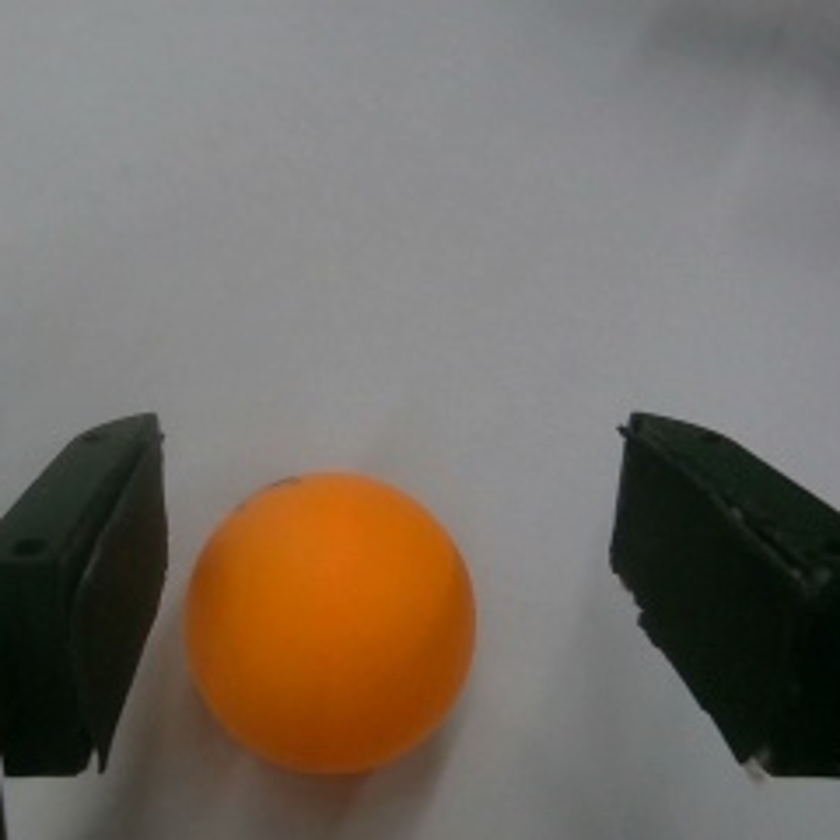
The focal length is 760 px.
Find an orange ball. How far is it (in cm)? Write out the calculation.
Location: (334, 596)
Opposite edges: (330, 474), (330, 771)
Size in pixels = 771 − 474 = 297 px
True size ≈ 3.8 cm
Depth = focal length × true size / size in pixels = 760 × 3.8 / 297 = 9.7 cm
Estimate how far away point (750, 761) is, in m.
0.073
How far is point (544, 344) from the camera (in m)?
0.178
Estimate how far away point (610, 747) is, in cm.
12.7
